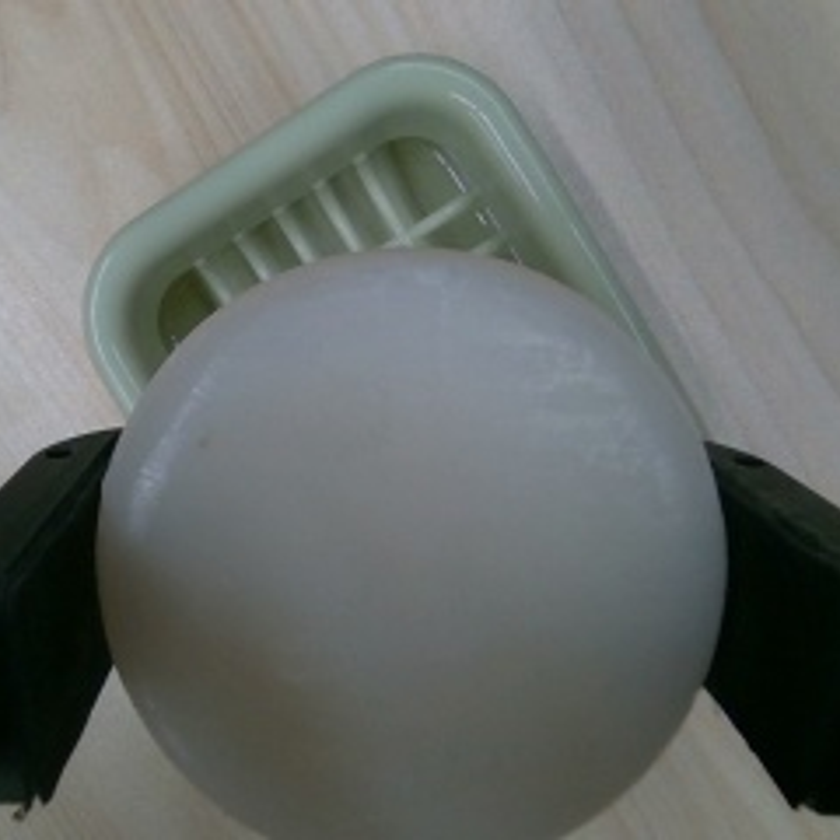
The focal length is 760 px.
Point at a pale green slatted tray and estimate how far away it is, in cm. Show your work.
Location: (404, 166)
Opposite edges: (110, 245), (575, 212)
Apparent span = sqrt((575 - 110)^2 + (245 - 212)^2) = 466 px
Actual span: about 7.9 cm
Depth = focal length * actual span / apparent span = 760 * 7.9 / 466 = 12.9 cm
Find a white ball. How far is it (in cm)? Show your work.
Location: (414, 568)
Opposite edges: (99, 546), (722, 546)
Apparent span = 722 - 99 = 623 px
Actual span: about 6.3 cm
Depth = focal length * actual span / apparent span = 760 * 6.3 / 623 = 7.7 cm
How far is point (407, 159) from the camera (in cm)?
13.6
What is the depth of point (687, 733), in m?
0.168
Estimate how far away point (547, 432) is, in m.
0.072
